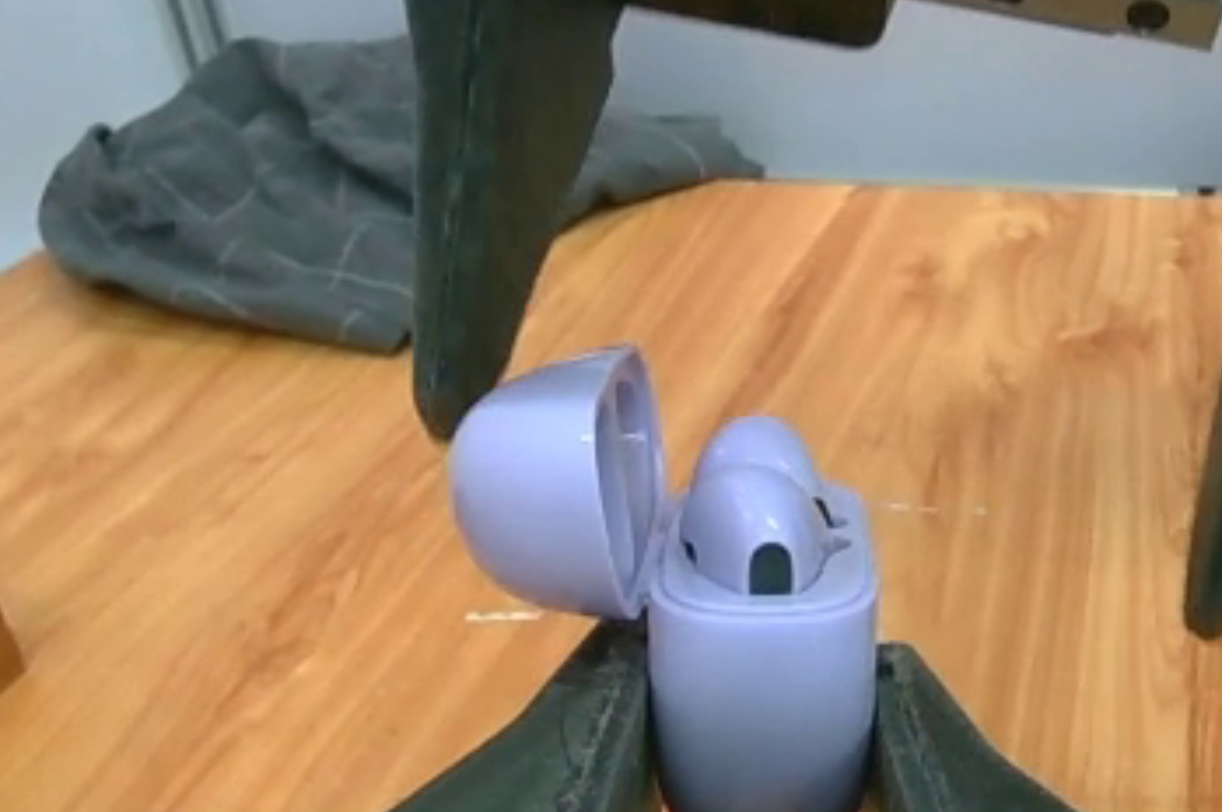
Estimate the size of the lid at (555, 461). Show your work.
True size ≈ 2.3 cm
Opposite edges: (544, 366), (573, 609)
Apparent size = √((573 - 544)² + (609 - 366)²) = 245 px
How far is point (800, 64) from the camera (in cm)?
81.3
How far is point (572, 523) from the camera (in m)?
0.113
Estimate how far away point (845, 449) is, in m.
0.533
